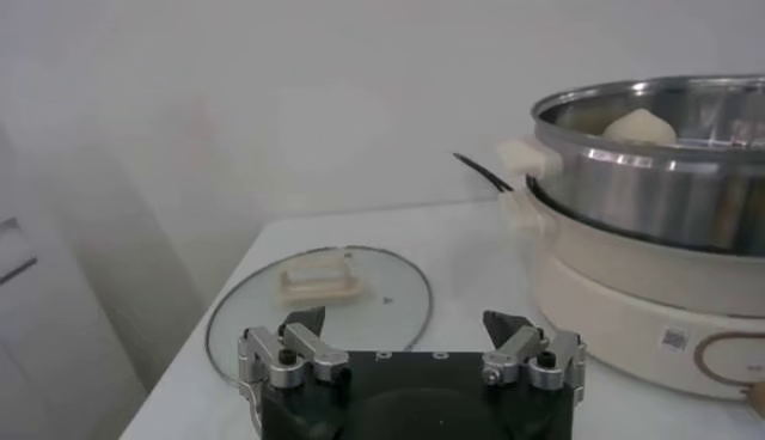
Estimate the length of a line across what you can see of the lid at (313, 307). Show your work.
Physical size ≈ 28.5 cm
Endpoints: (206, 328), (430, 286)
Size in the image = √((430 - 206)² + (328 - 286)²) = 228 px
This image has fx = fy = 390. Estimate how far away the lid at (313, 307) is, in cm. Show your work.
Depth = focal length × physical size / size in the image = 390 × 28.5 / 228 = 48.8 cm
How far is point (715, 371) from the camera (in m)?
0.306
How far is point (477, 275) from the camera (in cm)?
52.4
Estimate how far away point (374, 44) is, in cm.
60.9
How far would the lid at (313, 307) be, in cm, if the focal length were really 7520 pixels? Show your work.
Depth = focal length × physical size / size in the image = 7520 × 28.5 / 228 = 940.0 cm
